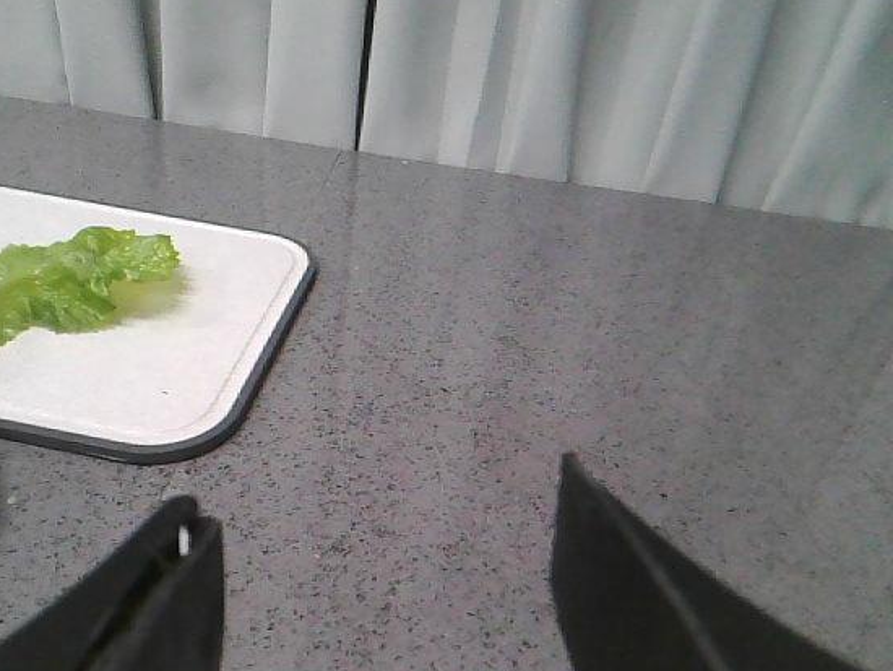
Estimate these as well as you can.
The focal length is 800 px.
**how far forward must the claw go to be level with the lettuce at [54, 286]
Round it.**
14 in

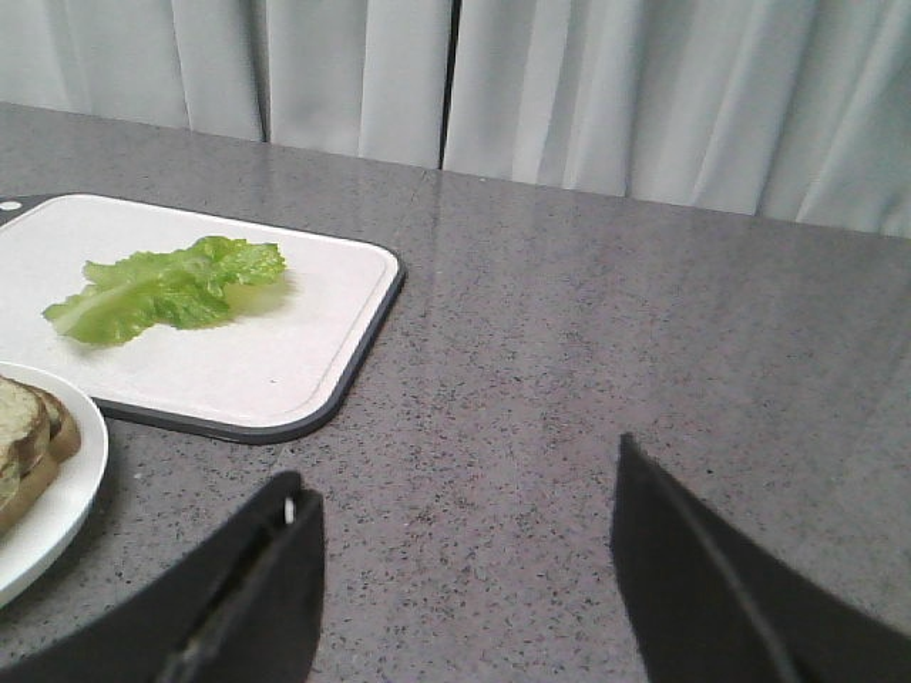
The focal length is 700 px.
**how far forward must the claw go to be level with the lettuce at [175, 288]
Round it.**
14 in

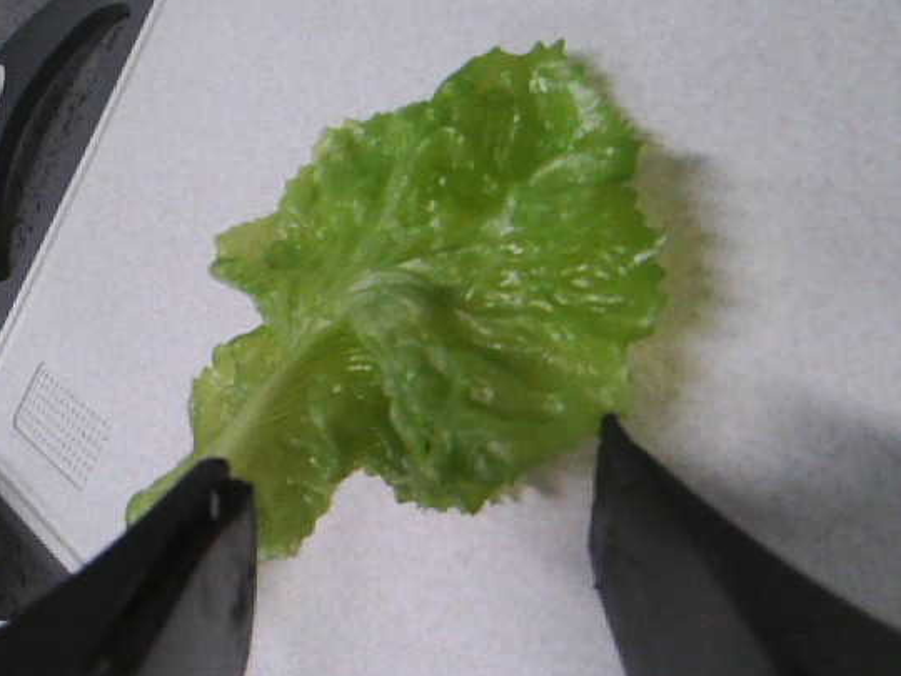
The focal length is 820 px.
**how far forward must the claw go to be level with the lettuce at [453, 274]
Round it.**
3 in

